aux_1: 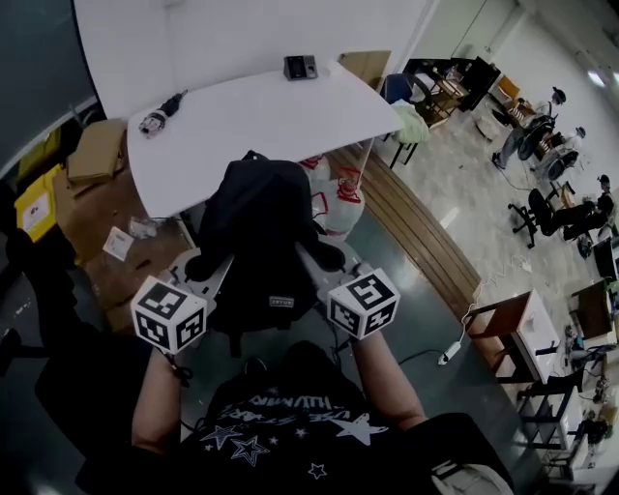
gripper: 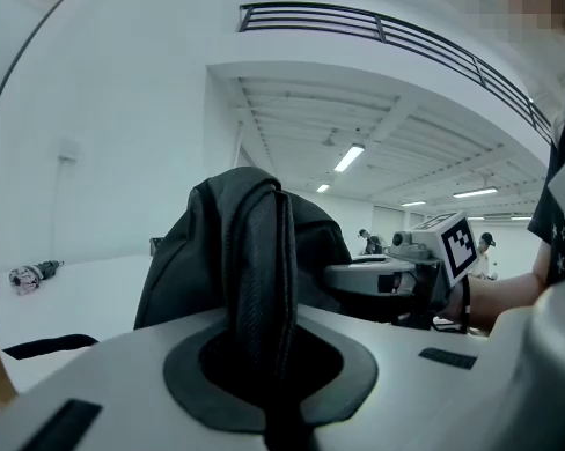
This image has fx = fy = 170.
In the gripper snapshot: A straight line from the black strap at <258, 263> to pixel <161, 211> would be 1.33 m long.
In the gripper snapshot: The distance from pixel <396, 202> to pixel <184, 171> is 6.21 m.
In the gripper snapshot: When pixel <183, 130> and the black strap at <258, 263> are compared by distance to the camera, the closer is the black strap at <258, 263>.
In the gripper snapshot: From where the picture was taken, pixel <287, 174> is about 5.05 m away.
